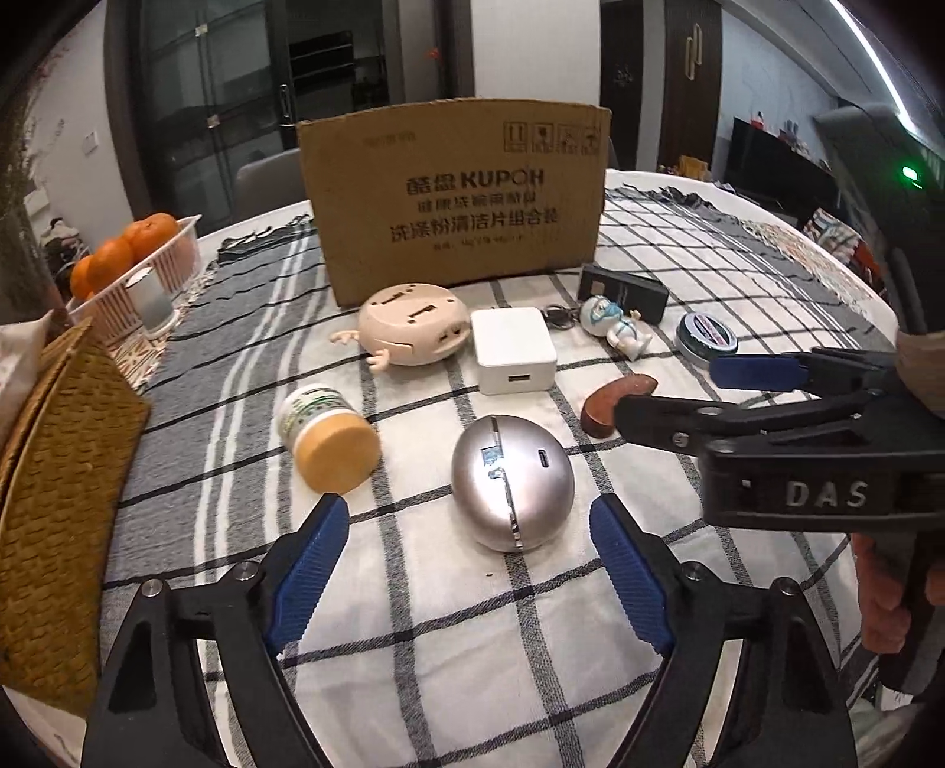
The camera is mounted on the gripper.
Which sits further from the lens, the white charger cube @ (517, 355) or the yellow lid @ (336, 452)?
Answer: the white charger cube
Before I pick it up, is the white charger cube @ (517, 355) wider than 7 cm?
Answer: no
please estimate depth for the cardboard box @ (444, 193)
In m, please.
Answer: 0.222 m
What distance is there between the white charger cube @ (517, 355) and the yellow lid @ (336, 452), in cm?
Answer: 10.6 cm
